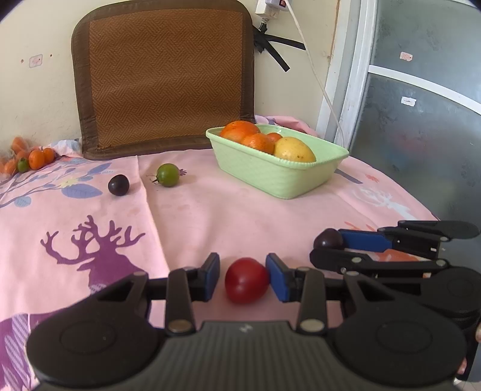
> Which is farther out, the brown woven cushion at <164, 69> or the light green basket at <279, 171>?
the brown woven cushion
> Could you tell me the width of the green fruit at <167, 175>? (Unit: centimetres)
2.9 centimetres
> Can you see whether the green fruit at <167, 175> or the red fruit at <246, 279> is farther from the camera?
the green fruit
